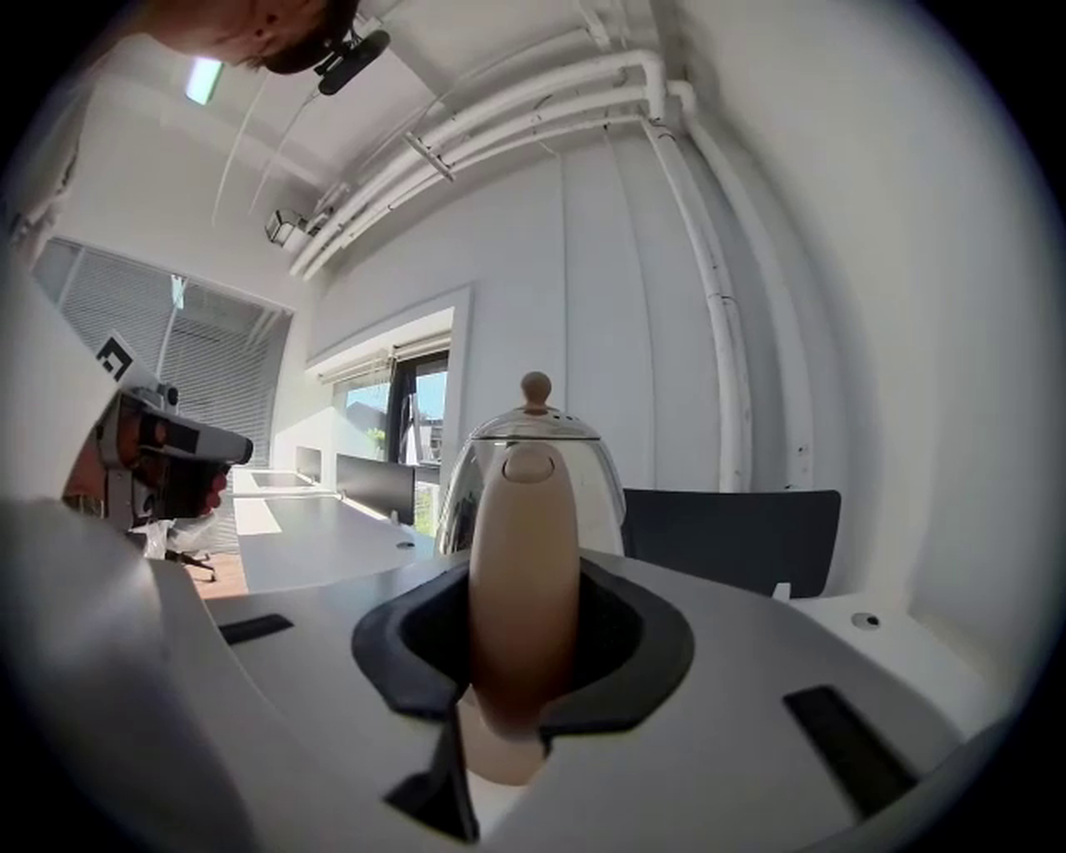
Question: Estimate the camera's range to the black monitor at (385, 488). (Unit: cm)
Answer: 98

